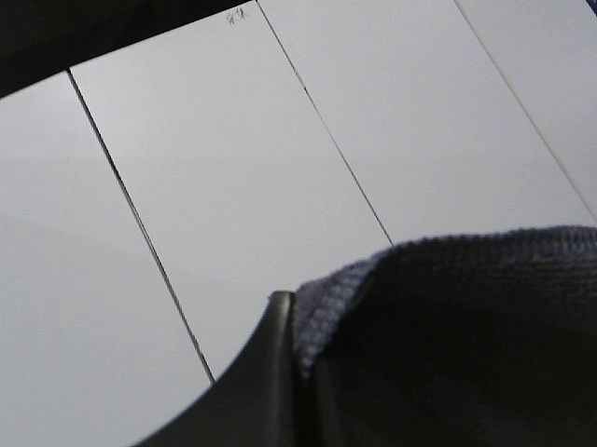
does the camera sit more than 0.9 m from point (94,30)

yes

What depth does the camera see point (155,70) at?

0.820 m

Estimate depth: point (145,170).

0.773 m

